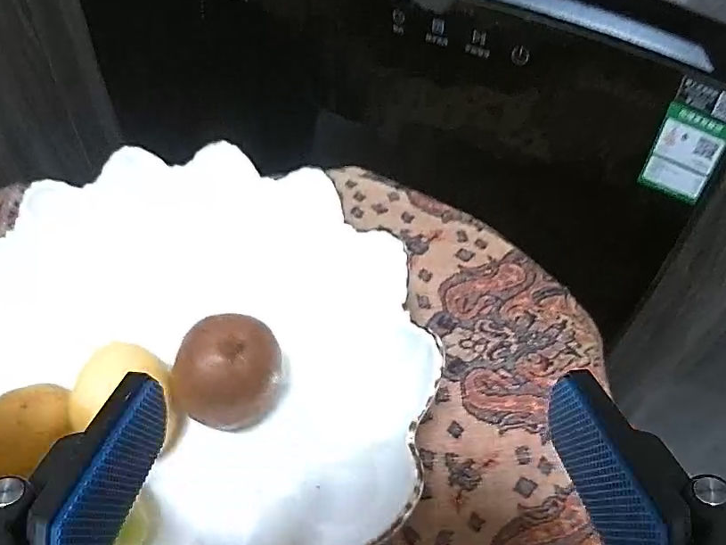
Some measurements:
The direct distance between the white bowl at x=271, y=509 and the brown kiwi at x=226, y=373 works out to 7.4 cm.
The width of the brown kiwi at x=226, y=373 is 5.0 cm.
From the lens, the brown kiwi at x=226, y=373 is about 23.3 cm away.
